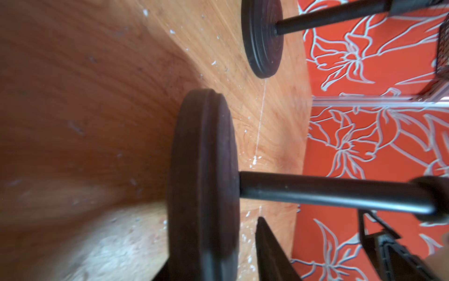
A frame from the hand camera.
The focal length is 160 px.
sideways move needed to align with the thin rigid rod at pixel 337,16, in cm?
12.1 centimeters right.
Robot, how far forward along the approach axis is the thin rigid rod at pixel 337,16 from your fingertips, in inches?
5.8 inches.
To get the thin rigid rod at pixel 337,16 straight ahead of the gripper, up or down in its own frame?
Up.
